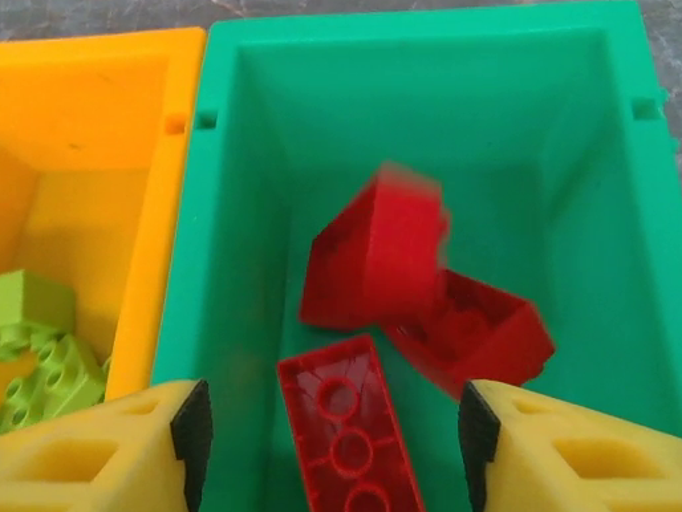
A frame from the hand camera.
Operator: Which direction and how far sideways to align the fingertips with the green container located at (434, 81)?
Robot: right: 3.0cm
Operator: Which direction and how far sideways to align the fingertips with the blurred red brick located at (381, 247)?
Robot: right: 1.3cm
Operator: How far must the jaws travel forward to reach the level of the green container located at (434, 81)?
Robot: ~8.9cm
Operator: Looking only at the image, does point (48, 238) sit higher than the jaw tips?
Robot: yes
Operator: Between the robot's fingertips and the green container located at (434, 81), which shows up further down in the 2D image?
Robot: the robot's fingertips
